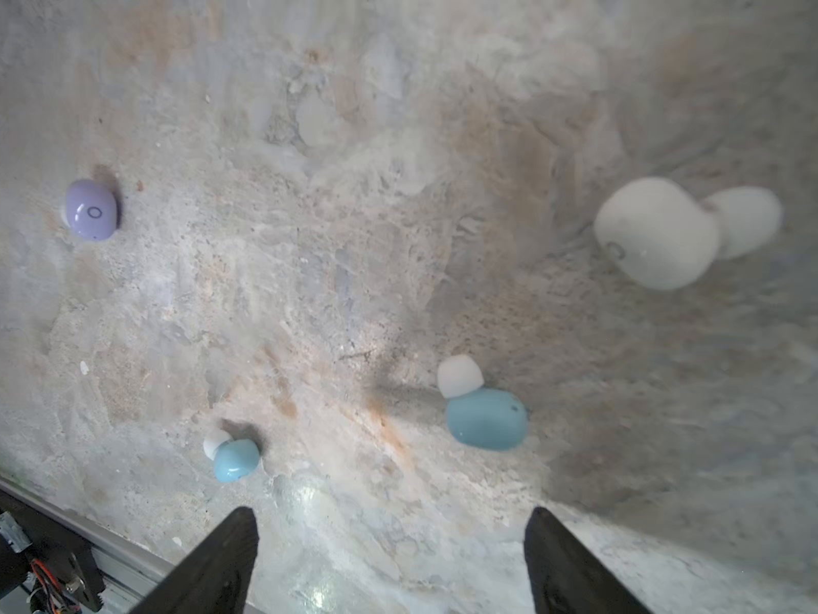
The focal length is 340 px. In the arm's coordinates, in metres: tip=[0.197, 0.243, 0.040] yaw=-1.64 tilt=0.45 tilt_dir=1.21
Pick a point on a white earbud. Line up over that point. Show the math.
White earbud: pixel (655, 234)
Where the gripper would land: (415, 460)
Offset right in the picture: about 0.049 m
Offset up in the picture: about 0.074 m
Picture right, in the arm's axes = (cos(yaw), sin(yaw)) = (cos(-1.64), sin(-1.64)) = (-0.069, -0.998)
Picture up, in the arm's axes = (-sin(yaw), cos(yaw)) = (0.998, -0.069)
Move = offset right * picture right + offset up * picture up = 0.049 * (-0.069, -0.998) + 0.074 * (0.998, -0.069) = (0.070, -0.054) m
Target = tip + move = (0.197, 0.243) + (0.070, -0.054) = (0.267, 0.189) m
Length of the move = sqrt(0.070^2 + (-0.054)^2) = 0.088 m
Already lined up (within 0.02 m)? 0.088 >= 0.02, so no
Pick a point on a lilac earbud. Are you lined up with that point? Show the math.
Lilac earbud: pixel (91, 210)
Where the gripper would land: (415, 460)
Offset right in the picture: about -0.124 m
Offset up in the picture: about 0.076 m
Picture right, in the arm's axes = (cos(yaw), sin(yaw)) = (cos(-1.64), sin(-1.64)) = (-0.069, -0.998)
Picture up, in the arm's axes = (-sin(yaw), cos(yaw)) = (0.998, -0.069)
Move = offset right * picture right + offset up * picture up = -0.124 * (-0.069, -0.998) + 0.076 * (0.998, -0.069) = (0.084, 0.119) m
Target = tip + move = (0.197, 0.243) + (0.084, 0.119) = (0.281, 0.362) m
Length of the move = sqrt(0.084^2 + 0.119^2) = 0.146 m
Lined up (within 0.02 m)? 0.146 >= 0.02, so no
